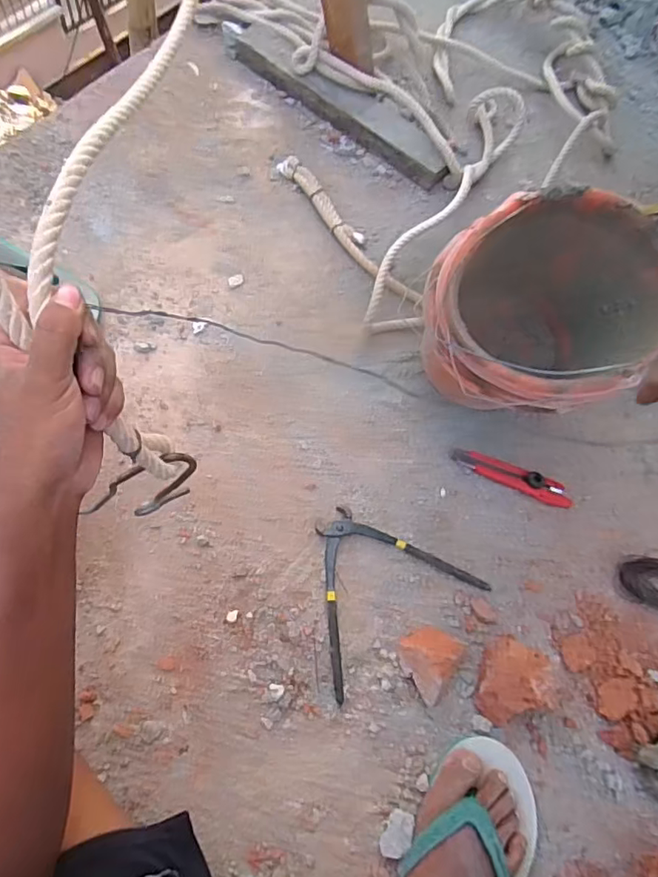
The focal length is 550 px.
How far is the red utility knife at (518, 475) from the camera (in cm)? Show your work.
Opposite edges: (453, 450), (572, 501)
Physical span parallel to the image plane ≈ 17.0 cm
Apparent span = √((572 − 453)² + (501 − 450)²) = 129 px
Depth = focal length × physical span / apparent span = 550 × 17.0 / 129 = 72.5 cm
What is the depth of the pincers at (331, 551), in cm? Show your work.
Opposite edges: (335, 702), (488, 584)
Physical span parallel to the image plane ≈ 23.2 cm
Apparent span = √((488 − 335)² + (702 − 584)²) = 193 px
Depth = focal length × physical span / apparent span = 550 × 23.2 / 193 = 66.1 cm
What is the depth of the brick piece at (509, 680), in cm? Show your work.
Opposite edges: (502, 636), (502, 726)
Physical span parallel to the image plane ≈ 10.1 cm
Apparent span = 726 − 636 = 90 px
Depth = focal length × physical span / apparent span = 550 × 10.1 / 90 = 61.7 cm
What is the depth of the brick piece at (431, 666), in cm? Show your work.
Opposite edges: (463, 642), (425, 705)
Physical span parallel to the image plane ≈ 8.3 cm
Apparent span = √((463 − 425)² + (705 − 642)²) = 74 px
Depth = focal length × physical span / apparent span = 550 × 8.3 / 74 = 61.7 cm
